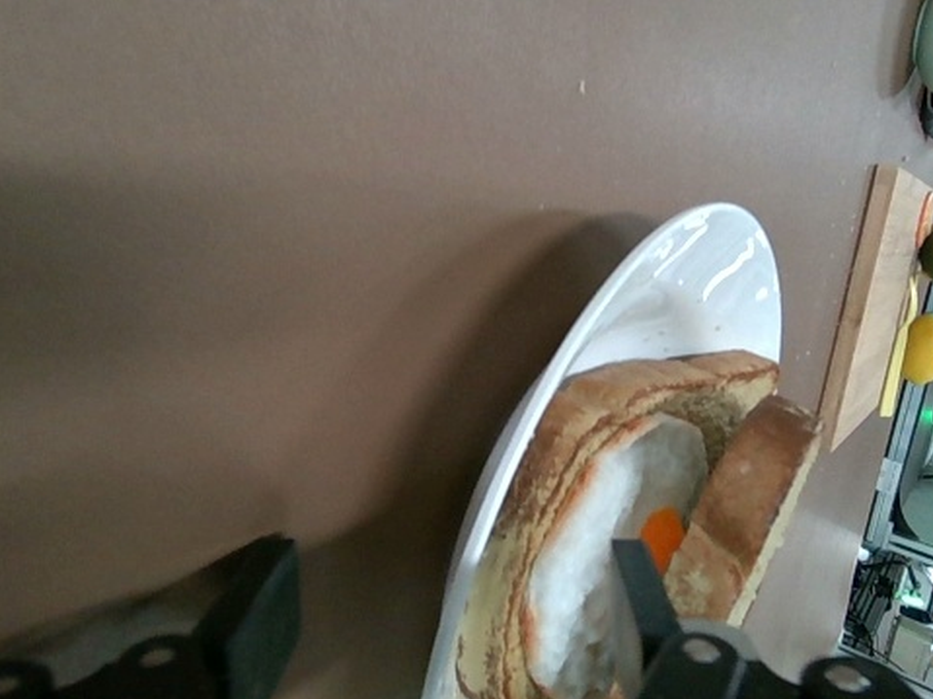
How big is the gap between the gripper tips and the plate @ column 696, row 289 (centimeters)?

12.8 cm

